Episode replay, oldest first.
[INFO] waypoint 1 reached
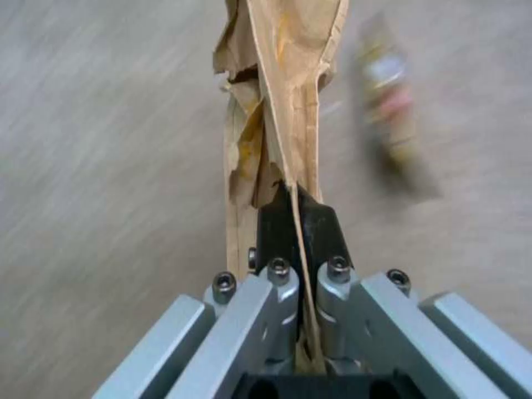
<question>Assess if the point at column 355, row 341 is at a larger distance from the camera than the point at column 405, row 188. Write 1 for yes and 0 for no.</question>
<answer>0</answer>
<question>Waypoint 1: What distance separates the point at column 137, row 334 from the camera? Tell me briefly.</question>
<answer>Roughly 19.3 centimetres from the viewpoint.</answer>
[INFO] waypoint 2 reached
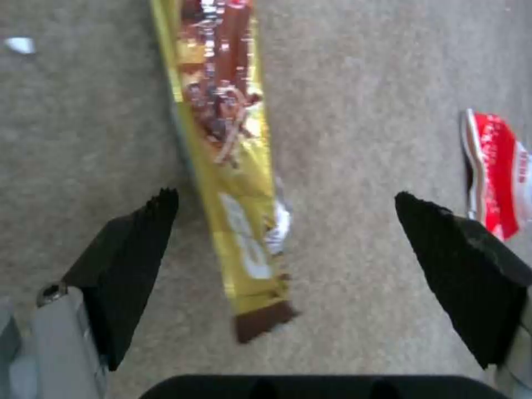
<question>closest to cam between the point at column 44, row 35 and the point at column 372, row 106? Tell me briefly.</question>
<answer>The point at column 44, row 35, I think.</answer>
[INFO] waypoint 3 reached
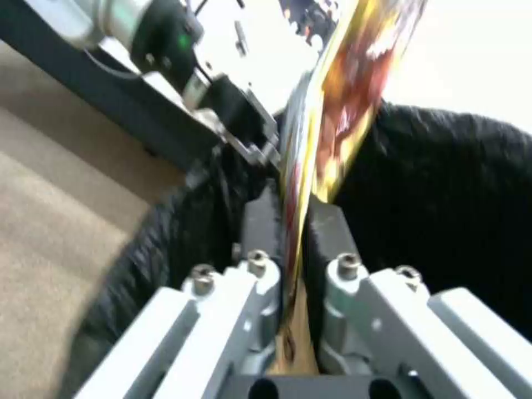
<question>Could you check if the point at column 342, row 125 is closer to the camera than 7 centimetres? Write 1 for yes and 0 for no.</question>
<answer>0</answer>
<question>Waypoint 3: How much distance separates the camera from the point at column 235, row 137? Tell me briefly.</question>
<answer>That's 22.9 centimetres.</answer>
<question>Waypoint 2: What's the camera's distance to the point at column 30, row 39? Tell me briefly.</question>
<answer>I'd say 10.1 centimetres.</answer>
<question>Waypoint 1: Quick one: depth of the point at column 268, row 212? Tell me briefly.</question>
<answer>Its depth is about 12.5 centimetres.</answer>
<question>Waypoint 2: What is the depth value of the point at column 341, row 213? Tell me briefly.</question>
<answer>Around 20.0 centimetres.</answer>
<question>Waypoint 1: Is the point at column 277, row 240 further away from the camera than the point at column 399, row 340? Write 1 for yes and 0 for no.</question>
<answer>1</answer>
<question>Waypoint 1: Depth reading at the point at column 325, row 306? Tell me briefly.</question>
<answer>Around 9.4 centimetres.</answer>
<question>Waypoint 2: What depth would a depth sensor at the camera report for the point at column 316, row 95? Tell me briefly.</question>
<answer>About 18.6 centimetres from the camera.</answer>
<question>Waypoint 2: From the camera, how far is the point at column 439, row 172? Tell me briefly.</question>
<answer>It's 30.3 centimetres away.</answer>
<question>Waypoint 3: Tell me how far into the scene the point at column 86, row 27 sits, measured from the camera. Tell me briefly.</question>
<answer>About 23.5 centimetres.</answer>
